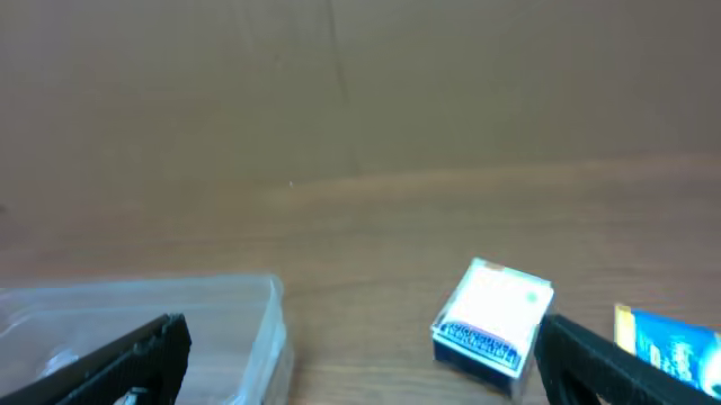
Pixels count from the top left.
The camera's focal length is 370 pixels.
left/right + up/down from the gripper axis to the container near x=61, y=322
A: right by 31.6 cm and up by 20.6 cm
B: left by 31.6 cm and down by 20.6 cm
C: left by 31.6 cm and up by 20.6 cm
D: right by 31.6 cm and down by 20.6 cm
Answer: B: left by 31.6 cm and down by 20.6 cm
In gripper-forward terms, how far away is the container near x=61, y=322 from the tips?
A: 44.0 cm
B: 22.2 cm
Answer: B: 22.2 cm
